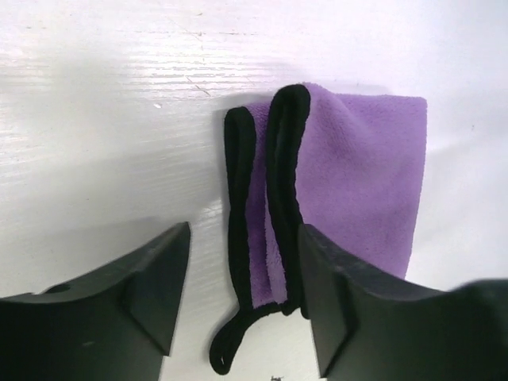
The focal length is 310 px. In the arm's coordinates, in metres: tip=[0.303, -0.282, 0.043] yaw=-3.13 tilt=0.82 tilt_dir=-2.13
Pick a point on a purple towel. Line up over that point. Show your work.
Purple towel: pixel (361, 182)
Spot straight below the gripper: (217, 212)
Error right in the image: about 0.084 m
Error up in the image: about 0.013 m
Image right, in the arm's axes = (cos(yaw), sin(yaw)) = (cos(-3.13), sin(-3.13)) = (-1.000, -0.012)
Image up, in the arm's axes = (-sin(yaw), cos(yaw)) = (0.012, -1.000)
Move = error right * image right + error up * image up = 0.084 * (-1.000, -0.012) + 0.013 * (0.012, -1.000) = (-0.084, -0.014) m
Goal = tip + move = (0.303, -0.282) + (-0.084, -0.014) = (0.219, -0.296) m
Length of the move = sqrt((-0.084)^2 + (-0.014)^2) = 0.085 m
Lined up already (within 0.02 m)? 0.085 >= 0.02, so no
